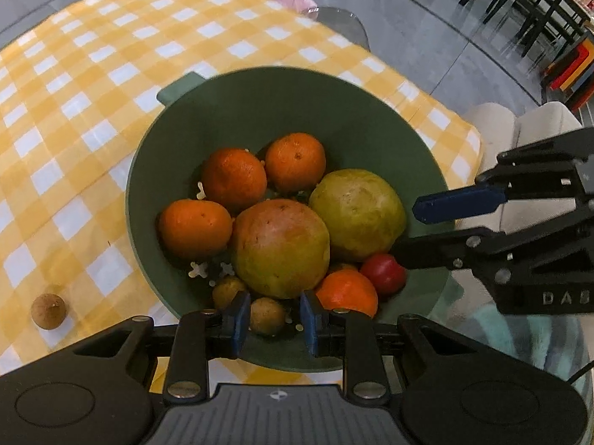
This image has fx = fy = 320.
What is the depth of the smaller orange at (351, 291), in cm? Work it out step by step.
Actual size ≈ 3.5 cm
Edge pixels: (319, 285), (377, 296)
Apparent size = √((377 - 319)² + (296 - 285)²) = 59 px
Depth = focal length × actual size / apparent size = 320 × 3.5 / 59 = 19.0 cm
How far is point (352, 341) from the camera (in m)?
0.086
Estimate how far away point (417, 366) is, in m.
0.071
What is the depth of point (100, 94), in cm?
26.6
